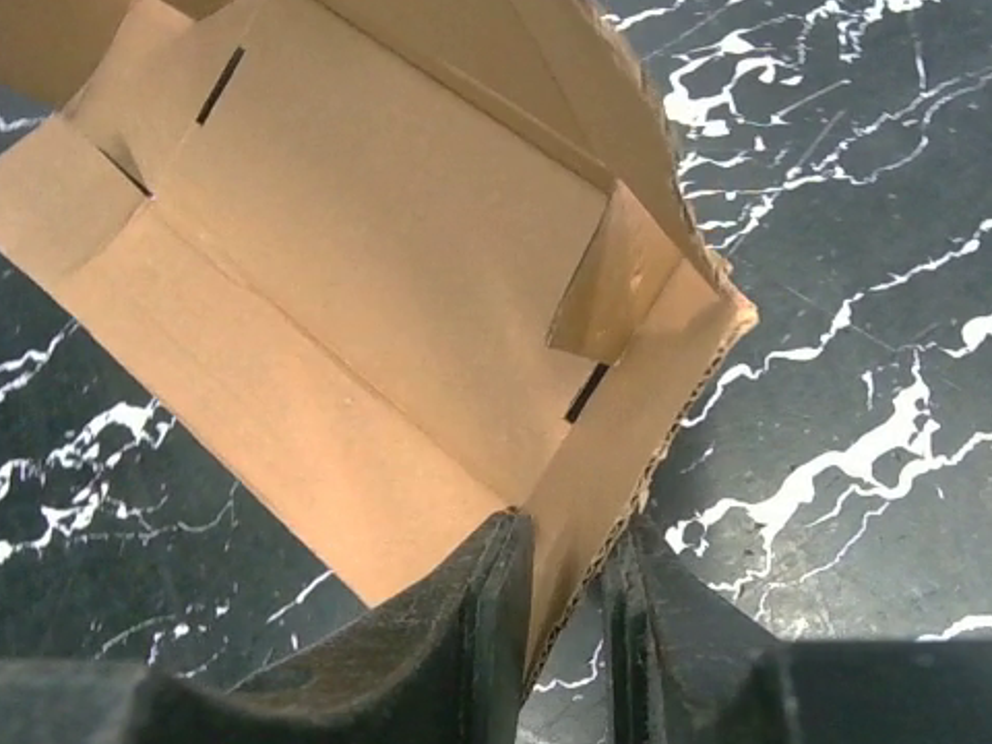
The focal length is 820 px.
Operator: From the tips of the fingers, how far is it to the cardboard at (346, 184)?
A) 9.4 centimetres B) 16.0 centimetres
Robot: B
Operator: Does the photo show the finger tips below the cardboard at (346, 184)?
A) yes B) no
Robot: A
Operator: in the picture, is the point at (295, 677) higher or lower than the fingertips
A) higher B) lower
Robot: B
